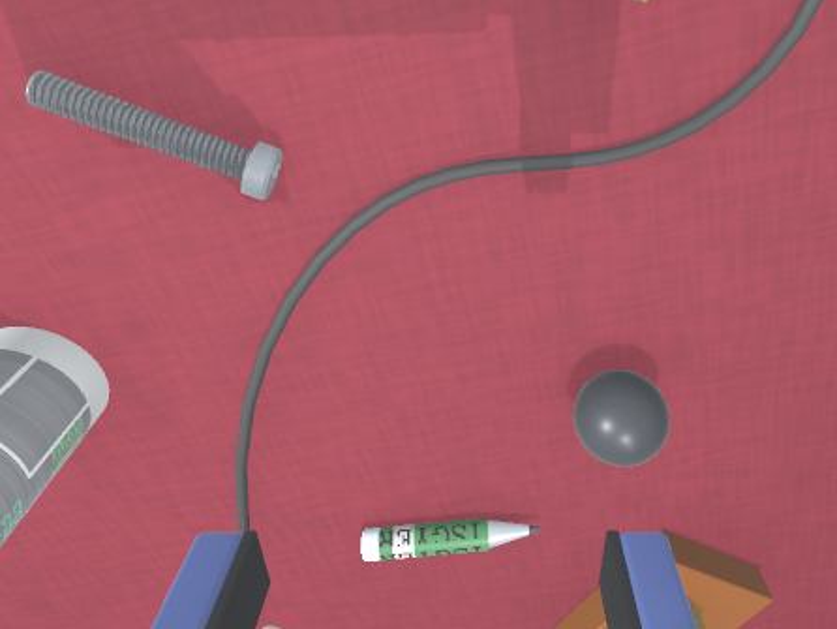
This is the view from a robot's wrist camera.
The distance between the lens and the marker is 28.8 cm.
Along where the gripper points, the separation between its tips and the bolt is 10.8 cm.
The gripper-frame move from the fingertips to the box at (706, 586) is 12.9 cm right, 18.4 cm down and 11.2 cm forward.
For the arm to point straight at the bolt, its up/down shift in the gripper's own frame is 5.9 cm up.
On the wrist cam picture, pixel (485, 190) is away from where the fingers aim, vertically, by 3.2 cm up.
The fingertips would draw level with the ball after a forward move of 9.5 cm.
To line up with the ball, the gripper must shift right.
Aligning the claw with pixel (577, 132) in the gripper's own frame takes 4.4 cm right and 5.3 cm up.
